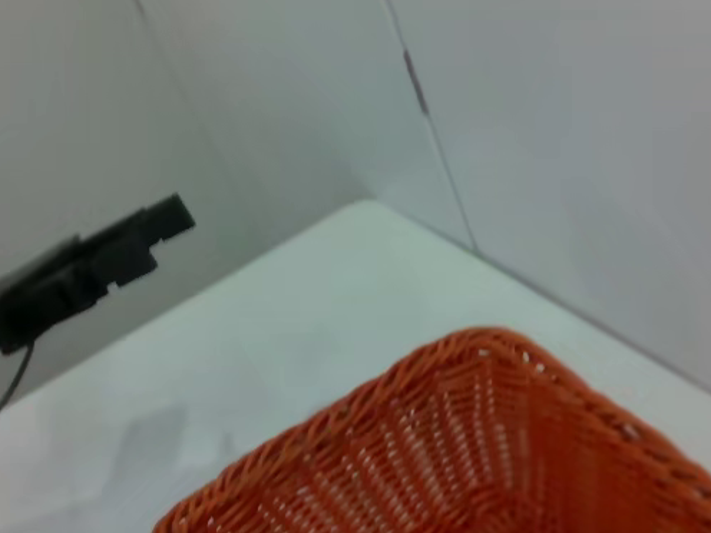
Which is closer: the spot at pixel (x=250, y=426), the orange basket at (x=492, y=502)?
The orange basket at (x=492, y=502).
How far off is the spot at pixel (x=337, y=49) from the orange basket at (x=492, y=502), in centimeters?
~39.6 cm.
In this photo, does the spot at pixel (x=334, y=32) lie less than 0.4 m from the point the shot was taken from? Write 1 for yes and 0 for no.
0
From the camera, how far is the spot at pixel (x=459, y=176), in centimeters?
~65.6 cm.
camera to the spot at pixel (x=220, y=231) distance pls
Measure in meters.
~1.305 m.
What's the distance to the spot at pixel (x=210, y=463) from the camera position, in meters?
~0.669 m.
